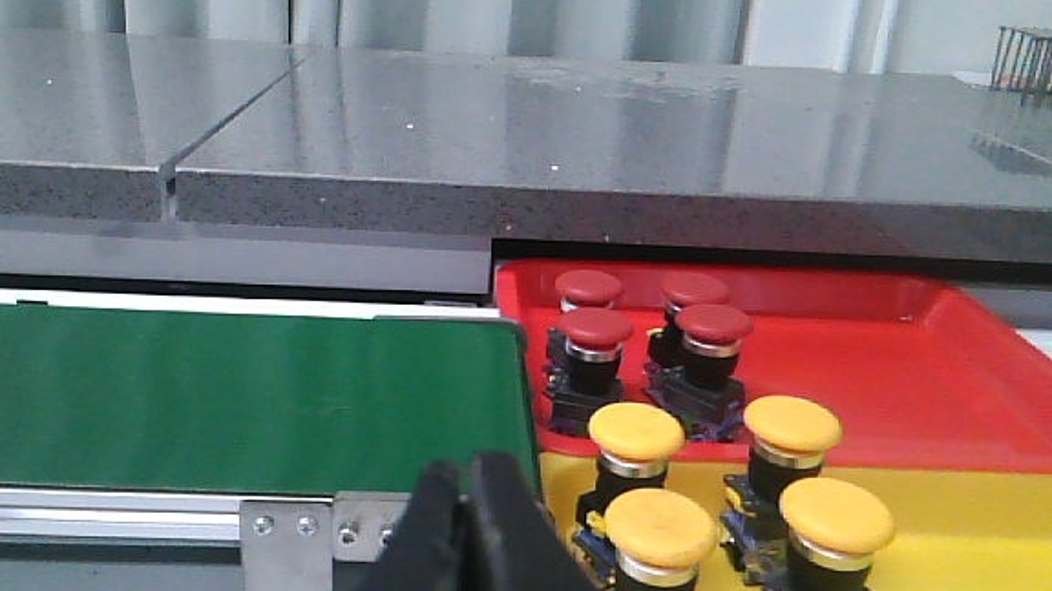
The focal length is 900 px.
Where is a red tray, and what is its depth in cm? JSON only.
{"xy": [932, 385], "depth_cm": 56.2}
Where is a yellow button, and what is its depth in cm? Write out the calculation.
Pixel: (656, 526)
Edges: (606, 510), (715, 546)
Apparent size = √((715 − 606)² + (546 − 510)²) = 115 px
Real size ≈ 3.8 cm
Depth = focal length × real size / apparent size = 900 × 3.8 / 115 = 29.7 cm
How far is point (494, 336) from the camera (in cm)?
45.2
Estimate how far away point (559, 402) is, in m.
0.46
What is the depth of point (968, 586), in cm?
39.5
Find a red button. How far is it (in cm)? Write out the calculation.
Pixel: (709, 321)
Edges: (680, 324), (751, 324)
Apparent size = 751 − 680 = 71 px
Real size ≈ 3.5 cm
Depth = focal length × real size / apparent size = 900 × 3.5 / 71 = 44.4 cm
